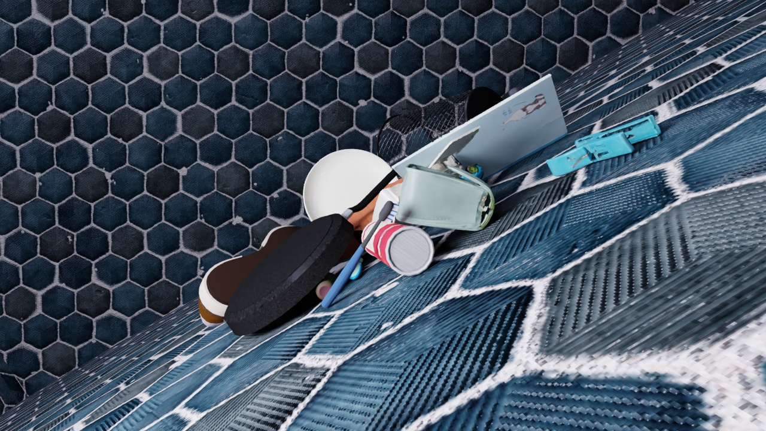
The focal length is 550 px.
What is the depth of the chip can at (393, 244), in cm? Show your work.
Opposite edges: (360, 238), (433, 257)
Physical size across the view: about 9.0 cm
Apparent size = sqrt((433 - 360)^2 + (257 - 238)^2) = 75 px
Depth = focal length * physical size / apparent size = 550 * 9.0 / 75 = 66.0 cm
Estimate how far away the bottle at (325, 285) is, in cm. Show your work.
Opposite edges: (335, 274), (318, 299)
Physical size across the view: about 4.1 cm
Apparent size = sqrt((335 - 318)^2 + (299 - 274)^2) = 30 px
Depth = focal length * physical size / apparent size = 550 * 4.1 / 30 = 75.2 cm
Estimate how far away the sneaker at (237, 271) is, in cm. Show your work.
Opposite edges: (287, 225), (207, 325)
Physical size across the view: about 24.0 cm
Apparent size = sqrt((287 - 207)^2 + (325 - 225)^2) = 128 px
Depth = focal length * physical size / apparent size = 550 * 24.0 / 128 = 103.1 cm
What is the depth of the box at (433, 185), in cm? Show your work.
Opposite edges: (477, 127), (477, 230)
Physical size across the view: about 14.6 cm
Apparent size = 230 - 127 = 103 px
Depth = focal length * physical size / apparent size = 550 * 14.6 / 103 = 78.0 cm
